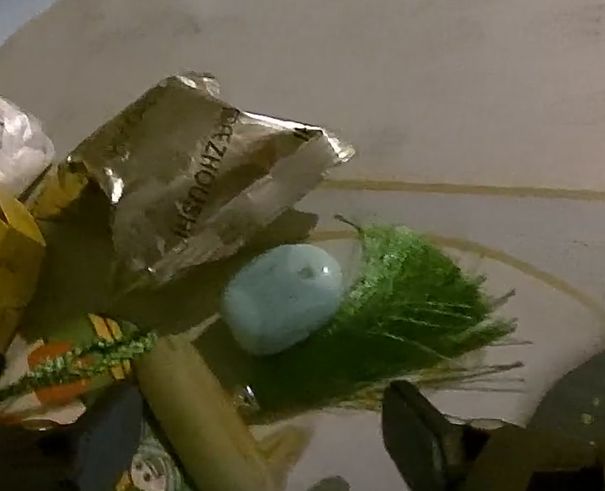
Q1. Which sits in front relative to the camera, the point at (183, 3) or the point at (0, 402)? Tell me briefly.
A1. It's the point at (0, 402).

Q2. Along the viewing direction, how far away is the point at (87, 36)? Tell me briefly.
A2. About 11.5 inches.

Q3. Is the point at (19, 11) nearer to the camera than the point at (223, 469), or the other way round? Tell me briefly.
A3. The point at (223, 469) is nearer the lens.

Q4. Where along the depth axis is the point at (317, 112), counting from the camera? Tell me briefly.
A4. The depth is 9.5 inches.

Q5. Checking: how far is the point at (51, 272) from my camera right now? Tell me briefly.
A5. Close to 8.6 inches.

